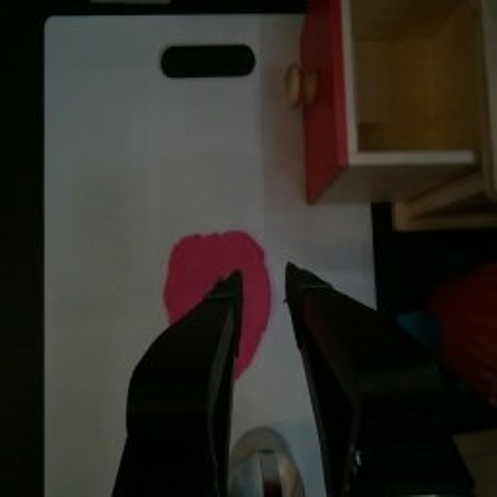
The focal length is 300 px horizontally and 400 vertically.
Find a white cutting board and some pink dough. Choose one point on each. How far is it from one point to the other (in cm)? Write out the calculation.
White cutting board: at (98, 214), depth ≈ 28.4 cm
Pink dough: at (197, 276), depth ≈ 28.4 cm
Offset across the image ≈ 10.3 cm
Depth offset = 28.4 - 28.4 = 0.0 cm
Straight-line distance = sqrt(offset across the image^2 + depth offset^2) = sqrt(10.3^2 + 0.0^2) = 10.3 cm
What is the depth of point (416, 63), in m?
0.299
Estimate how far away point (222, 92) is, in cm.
29.8
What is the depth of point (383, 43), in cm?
30.3
